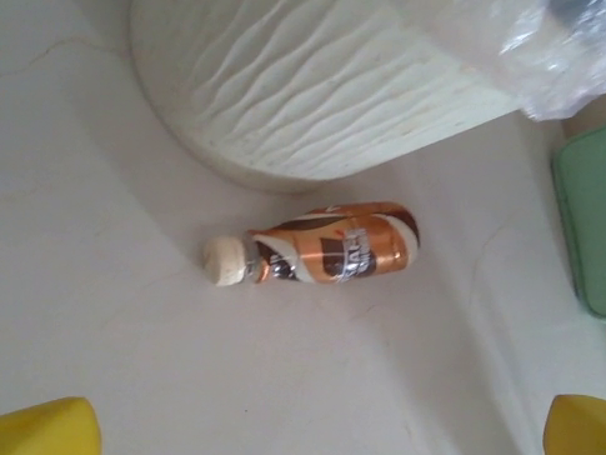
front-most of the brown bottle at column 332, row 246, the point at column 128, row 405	The point at column 128, row 405
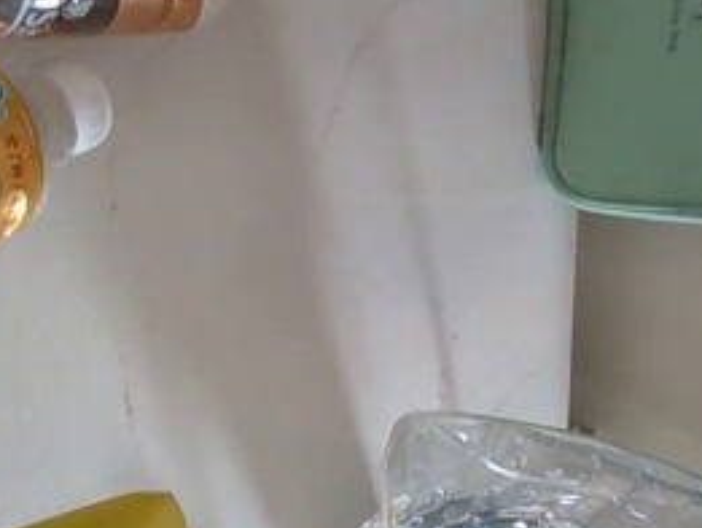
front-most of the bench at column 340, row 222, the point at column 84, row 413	The point at column 84, row 413
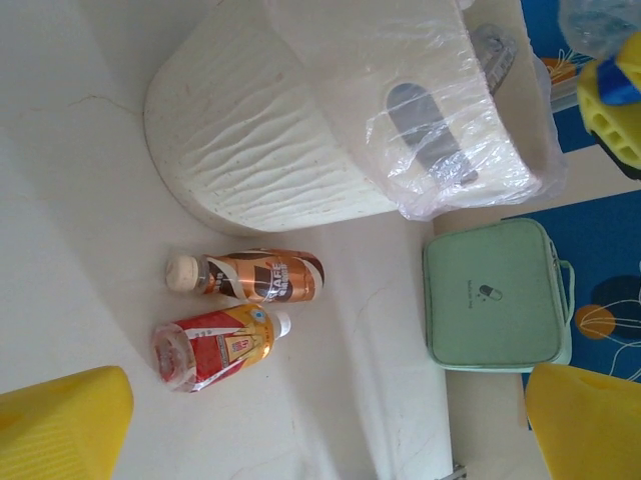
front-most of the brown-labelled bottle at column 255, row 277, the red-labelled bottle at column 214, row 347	The red-labelled bottle
